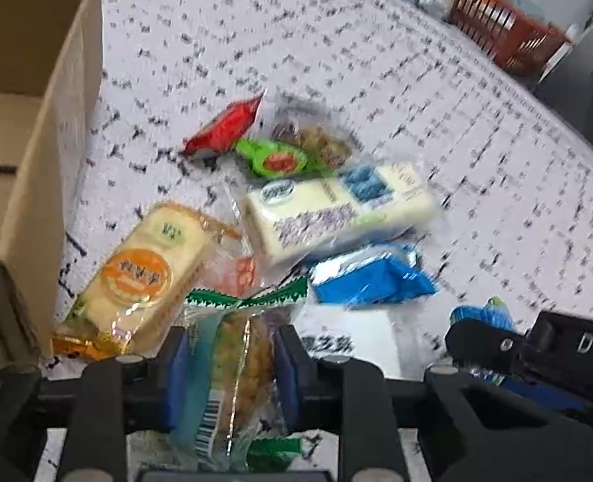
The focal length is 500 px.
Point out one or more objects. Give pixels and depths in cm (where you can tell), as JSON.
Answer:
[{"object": "long white cake pack", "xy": [338, 209], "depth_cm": 25.4}, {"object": "orange cracker pack", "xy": [142, 275], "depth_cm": 20.0}, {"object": "clear green-edged biscuit pack", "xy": [238, 361]}, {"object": "blue packet", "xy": [371, 278], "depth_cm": 24.8}, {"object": "red candy", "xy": [225, 122], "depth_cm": 27.7}, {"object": "orange basket", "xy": [504, 32], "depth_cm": 50.7}]

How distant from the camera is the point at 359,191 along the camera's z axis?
0.873ft

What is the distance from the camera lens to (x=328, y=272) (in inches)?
9.93

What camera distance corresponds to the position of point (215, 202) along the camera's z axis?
26.6 centimetres

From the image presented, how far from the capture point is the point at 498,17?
0.509 meters

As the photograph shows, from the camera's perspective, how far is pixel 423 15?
50.2cm

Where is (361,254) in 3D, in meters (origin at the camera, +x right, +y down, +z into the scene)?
(0.034, 0.007, 0.255)

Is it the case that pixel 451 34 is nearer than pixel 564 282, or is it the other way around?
pixel 564 282

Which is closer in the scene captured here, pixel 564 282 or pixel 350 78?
pixel 564 282

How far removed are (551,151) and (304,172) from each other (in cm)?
30.0

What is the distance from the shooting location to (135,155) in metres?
0.267

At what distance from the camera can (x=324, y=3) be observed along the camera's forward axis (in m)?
0.438

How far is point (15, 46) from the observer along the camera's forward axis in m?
0.230

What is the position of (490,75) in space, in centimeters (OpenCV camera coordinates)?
(21.1, -17.2, 48.0)

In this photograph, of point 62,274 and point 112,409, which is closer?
point 112,409

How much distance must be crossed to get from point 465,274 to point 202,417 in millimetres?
212

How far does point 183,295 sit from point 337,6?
0.354 m

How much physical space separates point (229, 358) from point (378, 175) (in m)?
0.175
